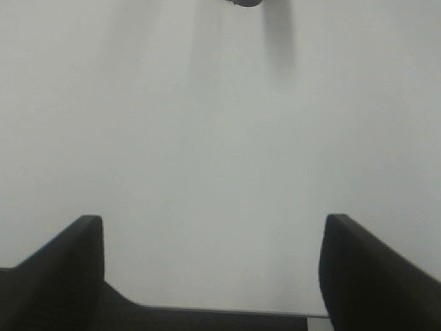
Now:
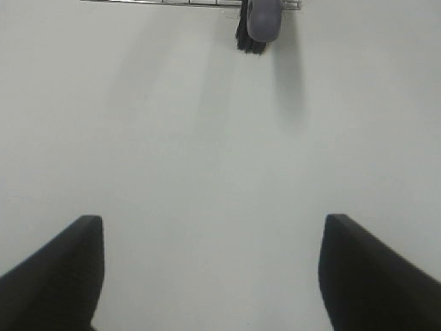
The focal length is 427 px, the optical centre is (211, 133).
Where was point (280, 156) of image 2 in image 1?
[272, 113]
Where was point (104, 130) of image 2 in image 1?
[99, 98]
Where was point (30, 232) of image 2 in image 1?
[40, 203]
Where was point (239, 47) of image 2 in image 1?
out of view
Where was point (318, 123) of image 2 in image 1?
[309, 75]
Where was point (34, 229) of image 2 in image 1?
[44, 200]
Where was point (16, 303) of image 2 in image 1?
on the gripper
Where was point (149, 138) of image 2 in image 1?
[143, 103]
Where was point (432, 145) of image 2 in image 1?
[420, 91]
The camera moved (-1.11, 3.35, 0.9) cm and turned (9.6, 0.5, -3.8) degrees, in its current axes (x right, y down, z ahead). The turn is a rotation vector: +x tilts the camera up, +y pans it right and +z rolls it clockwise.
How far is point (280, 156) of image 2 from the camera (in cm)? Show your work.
Match in image 1: (272, 113)
Lens distortion: small
With the camera's turn undone = (272, 113) rotated by (-9.6, -0.5, 3.8) degrees = (267, 189)
Disparity in y = 189 - 156 = 33 px
Pixels from centre = 189 - 133 = 56 px
Depth = (focal length × move down - pixels from centre × move ahead) / disparity = (427 × 3.35 - 56 × 0.9) / 33 = (1430.45 - 50.4) / 33 = 1380.05 / 33 = 41.8 cm
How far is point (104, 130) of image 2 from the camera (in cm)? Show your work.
Match in image 1: (99, 98)
Lens distortion: small
With the camera's turn undone = (99, 98) rotated by (-9.6, -0.5, 3.8) degrees = (95, 162)
Disparity in y = 162 - 130 = 32 px
Pixels from centre = 162 - 133 = 29 px
Depth = (focal length × move down - pixels from centre × move ahead) / disparity = (427 × 3.35 - 29 × 0.9) / 32 = (1430.45 - 26.1) / 32 = 1404.35 / 32 = 43.9 cm
